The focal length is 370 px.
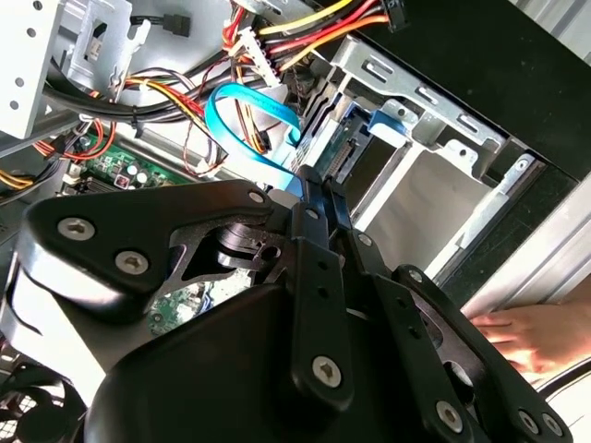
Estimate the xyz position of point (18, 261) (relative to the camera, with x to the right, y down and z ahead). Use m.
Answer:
(-0.053, 0.008, 0.069)

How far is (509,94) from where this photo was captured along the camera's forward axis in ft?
0.46

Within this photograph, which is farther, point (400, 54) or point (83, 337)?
point (400, 54)

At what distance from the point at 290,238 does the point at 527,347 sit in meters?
0.38

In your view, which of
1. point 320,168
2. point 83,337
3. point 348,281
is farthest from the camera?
point 320,168

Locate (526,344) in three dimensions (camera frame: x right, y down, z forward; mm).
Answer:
(241, 130, 375)

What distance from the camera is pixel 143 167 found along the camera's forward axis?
1.006 feet

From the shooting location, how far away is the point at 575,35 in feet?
0.96

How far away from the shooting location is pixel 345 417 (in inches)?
2.63

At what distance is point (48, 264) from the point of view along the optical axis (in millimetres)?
65

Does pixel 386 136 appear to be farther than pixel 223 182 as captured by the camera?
Yes

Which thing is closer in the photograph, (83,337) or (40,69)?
(83,337)

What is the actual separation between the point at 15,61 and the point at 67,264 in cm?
12.1

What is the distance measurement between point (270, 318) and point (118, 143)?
28.1 centimetres

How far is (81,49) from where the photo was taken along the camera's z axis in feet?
0.75

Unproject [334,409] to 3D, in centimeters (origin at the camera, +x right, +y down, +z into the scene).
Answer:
(0.7, 3.1, 6.0)

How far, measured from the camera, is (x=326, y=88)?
0.796ft

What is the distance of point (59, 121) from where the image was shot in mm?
250

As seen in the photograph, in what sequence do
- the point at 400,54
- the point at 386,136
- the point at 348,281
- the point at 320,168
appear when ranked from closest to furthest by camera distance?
the point at 348,281
the point at 400,54
the point at 386,136
the point at 320,168

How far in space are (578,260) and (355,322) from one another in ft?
1.37

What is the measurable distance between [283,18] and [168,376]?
121 mm

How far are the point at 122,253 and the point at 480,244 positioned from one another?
0.516 ft

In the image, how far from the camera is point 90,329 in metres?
0.07
